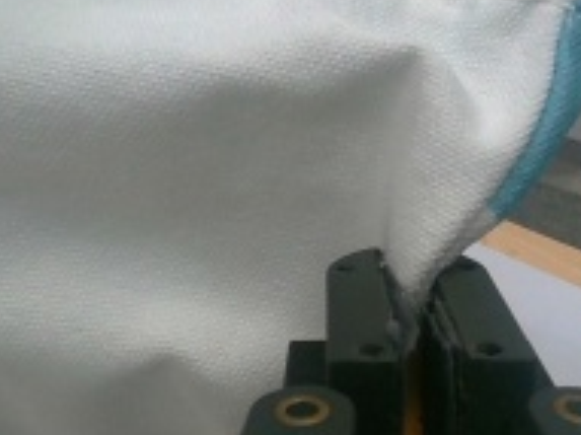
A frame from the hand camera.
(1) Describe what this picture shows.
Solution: A black two-fingered gripper pinches a piece of white woven fabric with a blue edge, which fills most of the view.
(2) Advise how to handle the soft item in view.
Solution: Pinch firmly and lift slowly.
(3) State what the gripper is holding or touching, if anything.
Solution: The gripper is holding a white cloth with a blue edge.
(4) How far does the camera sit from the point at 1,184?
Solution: 140 mm from the camera.
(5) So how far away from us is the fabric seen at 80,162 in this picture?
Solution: 127 mm, roughly.
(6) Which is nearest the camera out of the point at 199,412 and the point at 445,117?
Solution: The point at 445,117 is closer.
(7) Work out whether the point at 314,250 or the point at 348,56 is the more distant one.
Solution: The point at 314,250.
